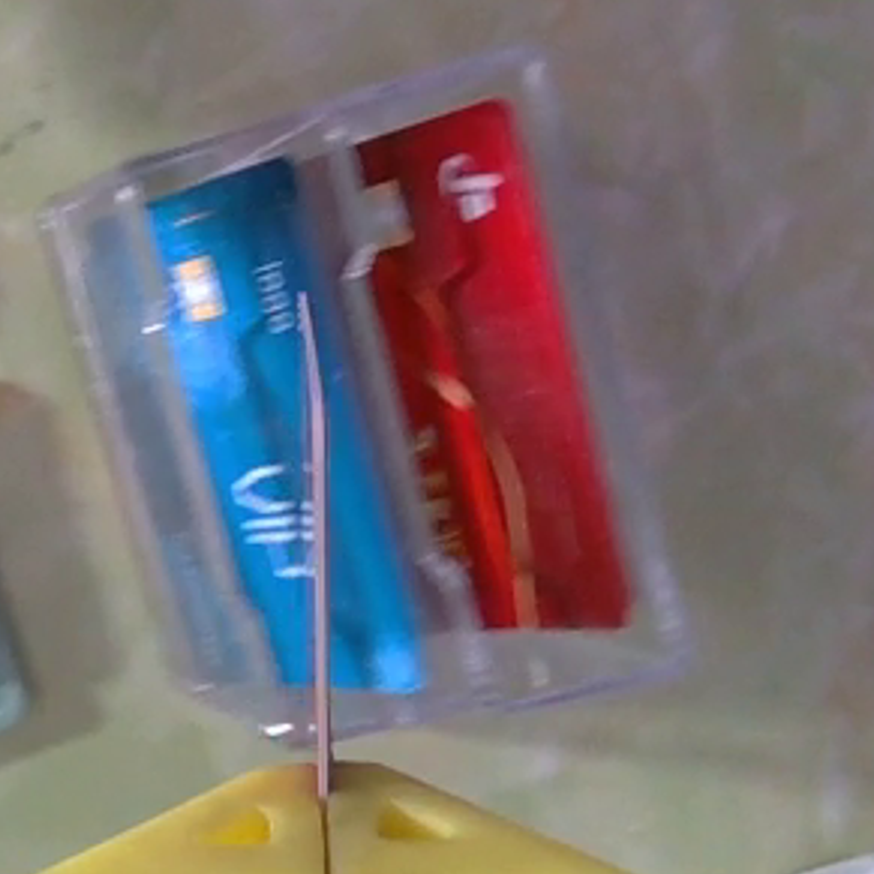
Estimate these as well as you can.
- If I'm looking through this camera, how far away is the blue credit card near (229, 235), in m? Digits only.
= 0.201
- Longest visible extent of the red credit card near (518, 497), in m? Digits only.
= 0.086
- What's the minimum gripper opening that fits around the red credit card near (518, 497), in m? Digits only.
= 0.029
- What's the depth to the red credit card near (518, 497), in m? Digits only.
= 0.195
